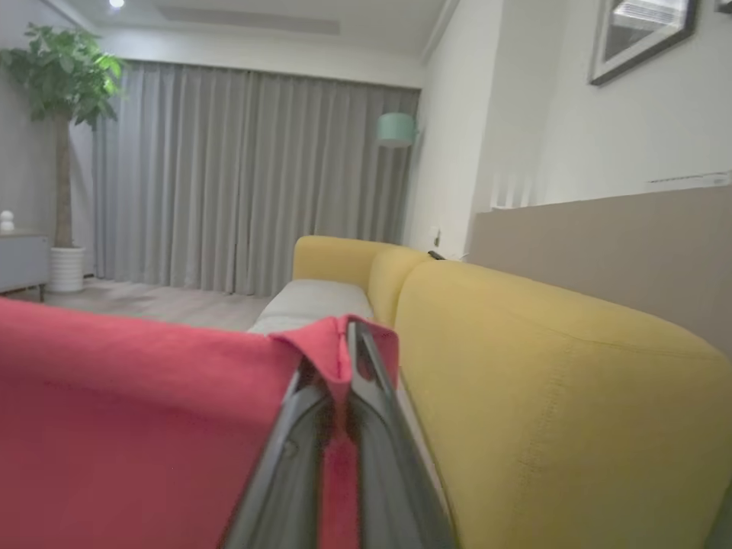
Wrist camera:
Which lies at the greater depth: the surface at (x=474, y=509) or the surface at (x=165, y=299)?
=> surface at (x=165, y=299)
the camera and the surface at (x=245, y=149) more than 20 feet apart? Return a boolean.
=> False
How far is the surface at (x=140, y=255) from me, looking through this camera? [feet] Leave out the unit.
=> 11.4
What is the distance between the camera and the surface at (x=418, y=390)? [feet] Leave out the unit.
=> 3.2
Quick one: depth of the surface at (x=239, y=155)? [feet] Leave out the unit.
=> 11.4
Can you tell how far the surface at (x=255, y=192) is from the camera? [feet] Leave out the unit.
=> 11.5
